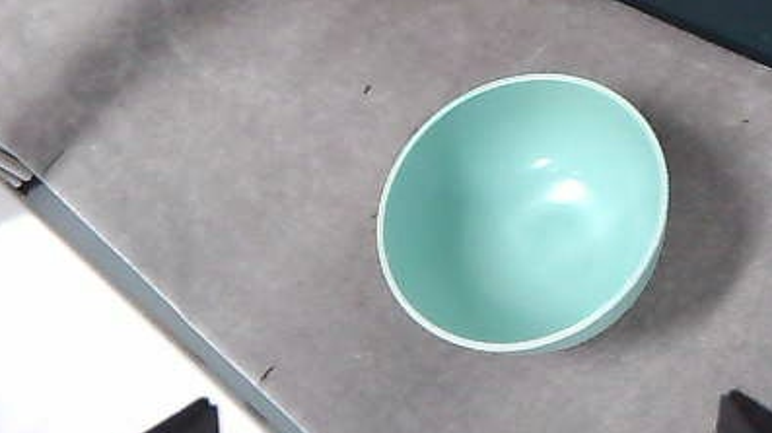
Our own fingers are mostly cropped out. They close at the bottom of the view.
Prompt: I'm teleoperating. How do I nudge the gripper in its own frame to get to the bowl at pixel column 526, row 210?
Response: 2.6cm to the right / 7.2cm down / 27.0cm forward

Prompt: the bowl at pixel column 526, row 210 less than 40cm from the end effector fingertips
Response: yes

